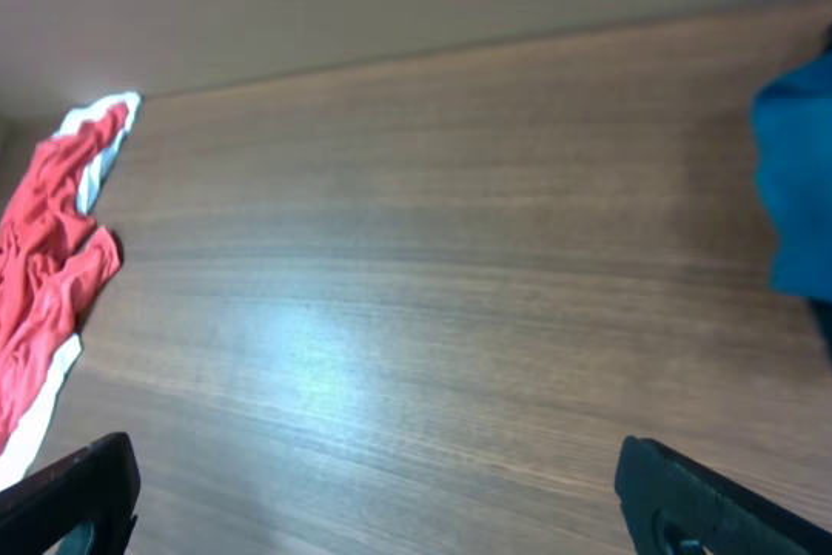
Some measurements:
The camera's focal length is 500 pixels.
(1) What is the distance that the fingertips are from the dark blue garment at pixel (x=818, y=110)?
Solution: 0.317 m
